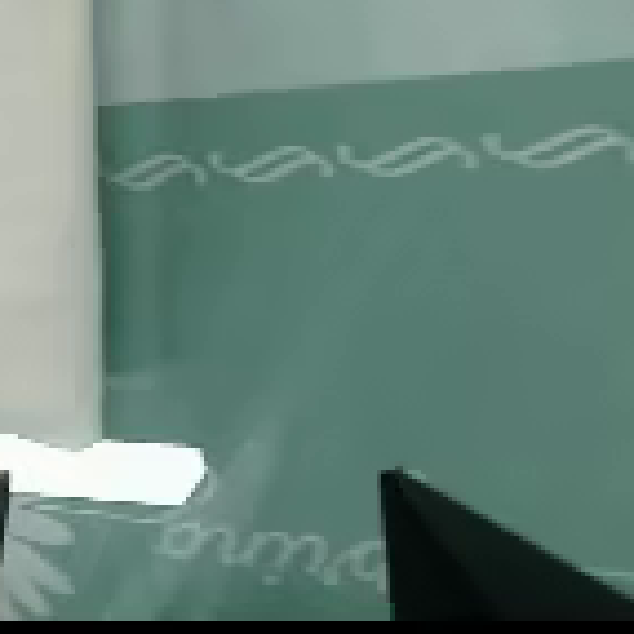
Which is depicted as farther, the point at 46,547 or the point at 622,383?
the point at 46,547

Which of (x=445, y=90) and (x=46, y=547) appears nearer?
(x=445, y=90)

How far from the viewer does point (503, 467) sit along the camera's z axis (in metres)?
0.28

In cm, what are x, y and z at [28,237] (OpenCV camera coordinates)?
(-8.5, -2.4, 29.3)

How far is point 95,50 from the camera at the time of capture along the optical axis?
26.4 cm

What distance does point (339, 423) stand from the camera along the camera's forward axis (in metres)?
0.28

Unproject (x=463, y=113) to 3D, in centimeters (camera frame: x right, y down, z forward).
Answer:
(3.4, -4.8, 24.5)

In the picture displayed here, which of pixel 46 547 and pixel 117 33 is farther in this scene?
pixel 46 547

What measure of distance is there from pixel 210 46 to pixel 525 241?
0.09 metres

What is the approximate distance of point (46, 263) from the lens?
0.29 metres

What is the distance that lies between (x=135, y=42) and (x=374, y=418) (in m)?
0.12

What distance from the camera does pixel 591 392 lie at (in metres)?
0.26

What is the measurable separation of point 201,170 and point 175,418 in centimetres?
7.7

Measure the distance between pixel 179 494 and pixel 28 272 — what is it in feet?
0.27

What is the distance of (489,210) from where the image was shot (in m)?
0.25

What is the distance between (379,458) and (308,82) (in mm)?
105

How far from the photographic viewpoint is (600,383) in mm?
263

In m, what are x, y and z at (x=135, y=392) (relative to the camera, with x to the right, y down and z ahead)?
(-0.055, 0.023, 0.307)

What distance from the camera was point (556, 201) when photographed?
0.25m

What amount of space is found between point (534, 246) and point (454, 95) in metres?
0.04

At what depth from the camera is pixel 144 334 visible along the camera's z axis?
0.30m
